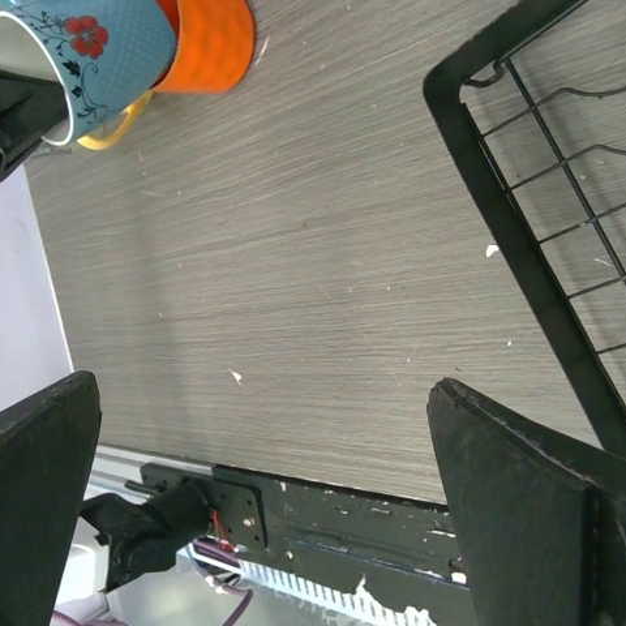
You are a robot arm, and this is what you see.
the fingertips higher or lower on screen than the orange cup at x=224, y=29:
lower
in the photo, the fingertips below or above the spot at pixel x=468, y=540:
above
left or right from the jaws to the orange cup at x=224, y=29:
left
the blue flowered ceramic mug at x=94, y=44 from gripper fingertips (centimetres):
28.7
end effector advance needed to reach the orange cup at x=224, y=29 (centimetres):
35.4
